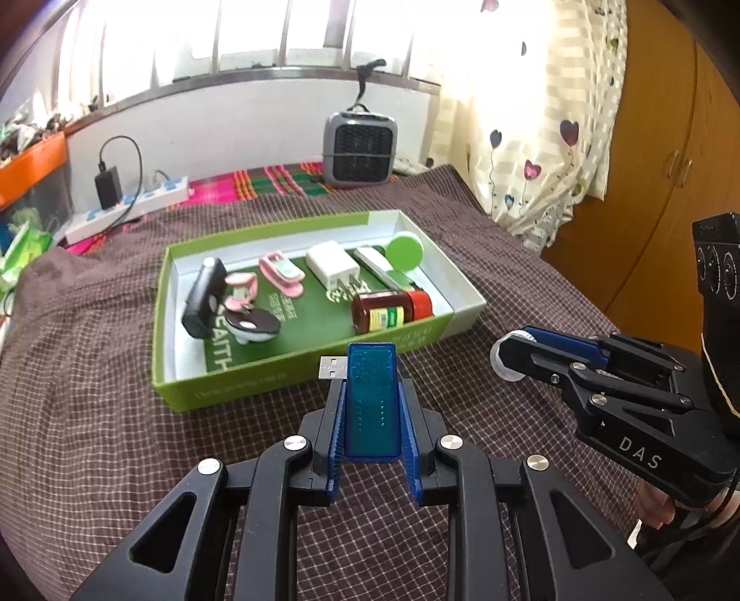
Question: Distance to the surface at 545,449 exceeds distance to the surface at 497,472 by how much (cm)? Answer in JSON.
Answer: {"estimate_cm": 10}

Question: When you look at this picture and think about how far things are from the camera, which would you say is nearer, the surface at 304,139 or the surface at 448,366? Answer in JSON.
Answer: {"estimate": "surface at 448,366"}

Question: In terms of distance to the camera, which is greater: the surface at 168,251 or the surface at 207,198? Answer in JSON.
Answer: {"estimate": "surface at 207,198"}

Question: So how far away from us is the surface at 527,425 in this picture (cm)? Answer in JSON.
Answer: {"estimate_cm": 18}

